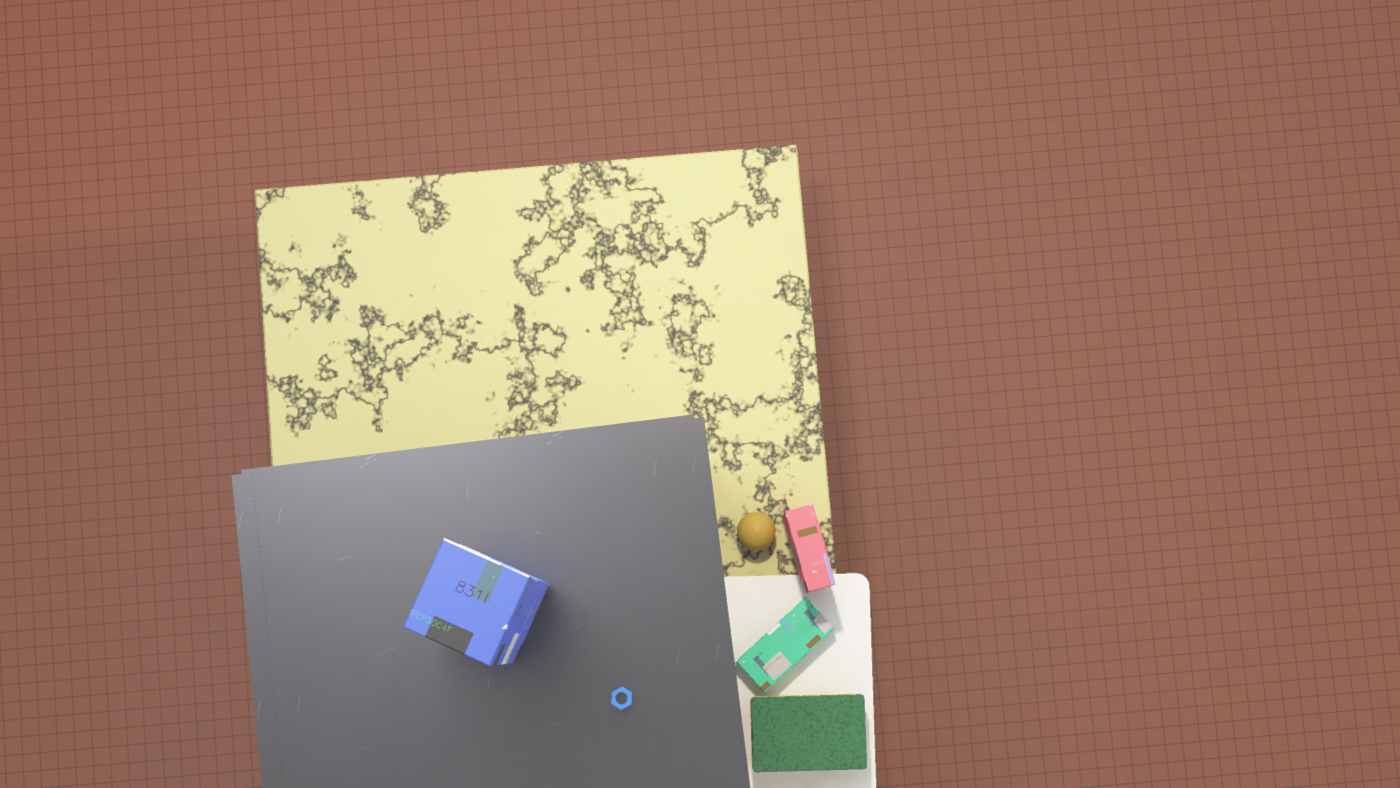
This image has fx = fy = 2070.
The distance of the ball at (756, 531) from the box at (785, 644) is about 0.12 m.
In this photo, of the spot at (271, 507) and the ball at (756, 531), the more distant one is the ball at (756, 531).
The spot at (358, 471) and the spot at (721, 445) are 0.51 m apart.
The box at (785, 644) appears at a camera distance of 2.10 m.
